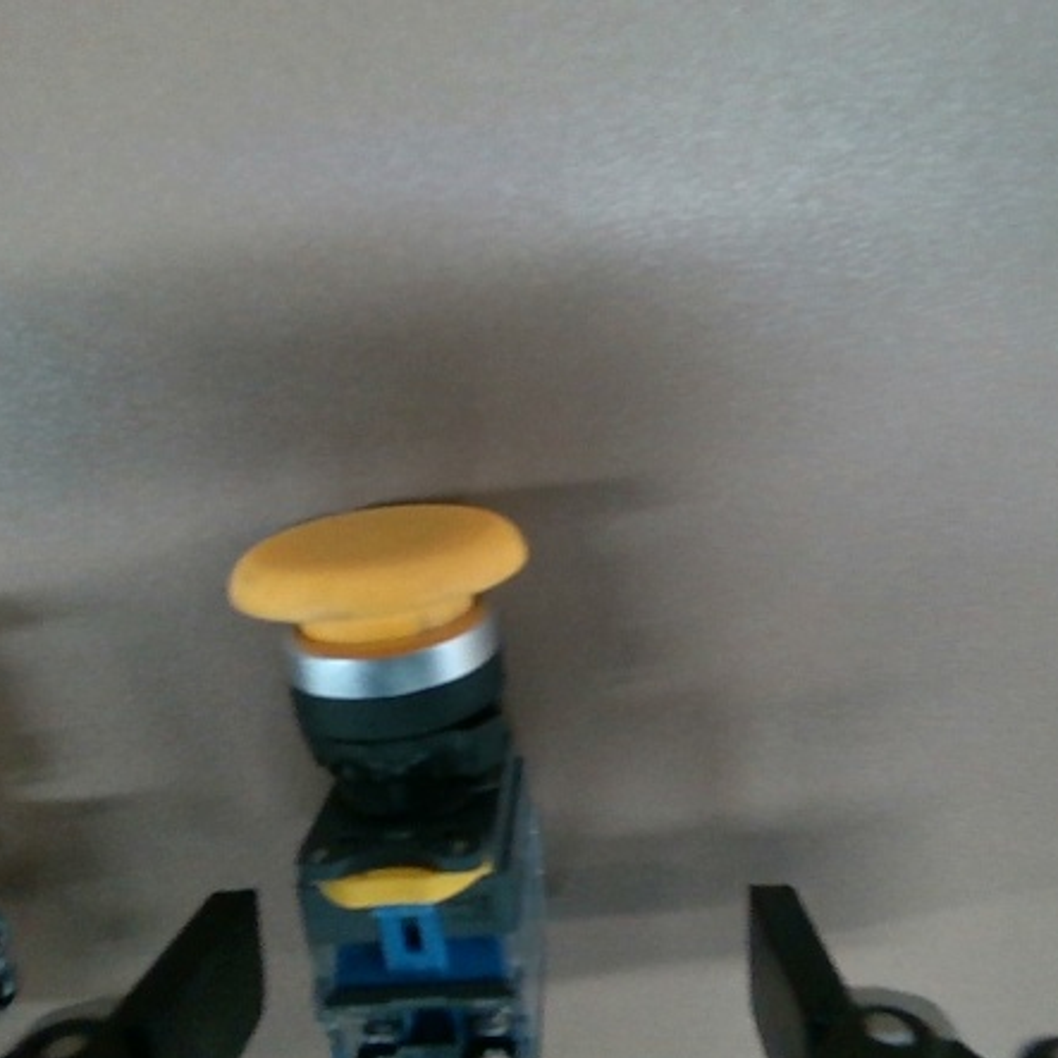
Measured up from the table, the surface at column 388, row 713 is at 2.7 cm.
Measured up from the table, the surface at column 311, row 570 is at 2.2 cm.
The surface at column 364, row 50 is 0.0 cm above the table.
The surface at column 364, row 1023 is 3.0 cm above the table.
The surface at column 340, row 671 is 2.6 cm above the table.
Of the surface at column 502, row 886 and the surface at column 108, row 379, the surface at column 502, row 886 is higher.
